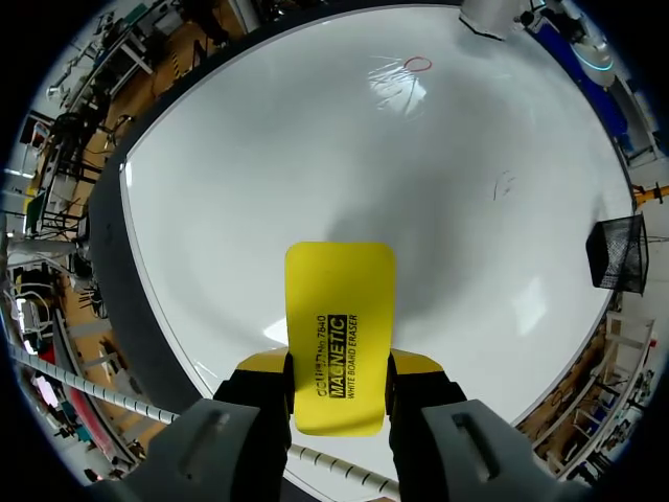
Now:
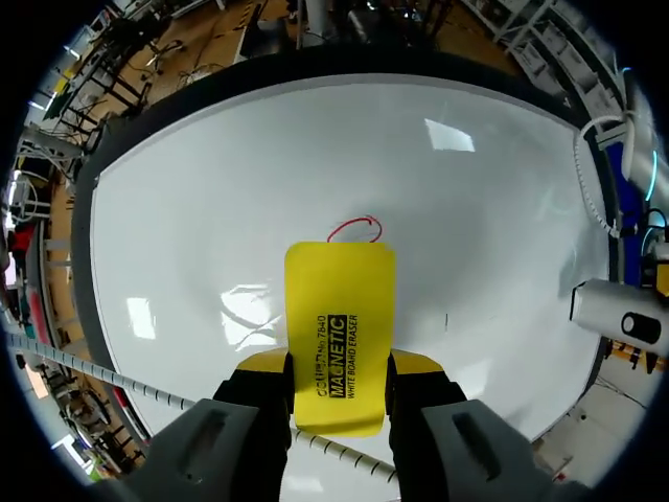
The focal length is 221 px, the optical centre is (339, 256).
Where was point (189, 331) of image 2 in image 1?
[313, 177]
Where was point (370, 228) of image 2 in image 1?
[423, 61]
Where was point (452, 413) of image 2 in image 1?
on the gripper
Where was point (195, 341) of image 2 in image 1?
[325, 184]
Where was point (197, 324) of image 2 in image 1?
[322, 162]
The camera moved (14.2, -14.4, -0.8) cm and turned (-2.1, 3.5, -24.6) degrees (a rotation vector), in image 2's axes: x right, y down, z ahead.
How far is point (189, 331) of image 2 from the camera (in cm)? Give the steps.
Same point in image 1: (313, 177)
Lens distortion: too large to triangulate
Depth ≈ 16.7 cm
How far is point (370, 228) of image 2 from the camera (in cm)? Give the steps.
Same point in image 1: (423, 61)
Lens distortion: too large to triangulate
Depth ≈ 16.7 cm
